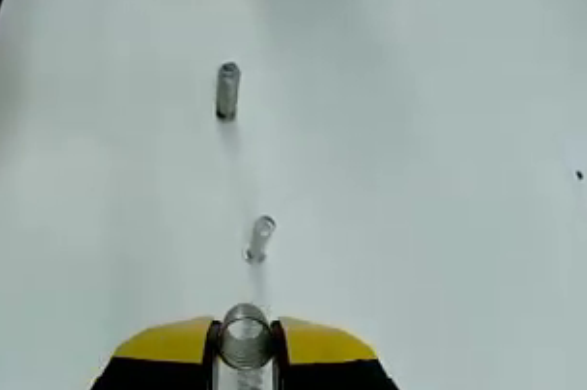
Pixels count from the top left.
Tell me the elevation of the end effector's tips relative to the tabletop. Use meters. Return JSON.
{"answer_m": 0.131}
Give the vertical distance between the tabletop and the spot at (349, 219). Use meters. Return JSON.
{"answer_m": 0.000}
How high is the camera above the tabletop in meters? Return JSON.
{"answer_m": 0.270}
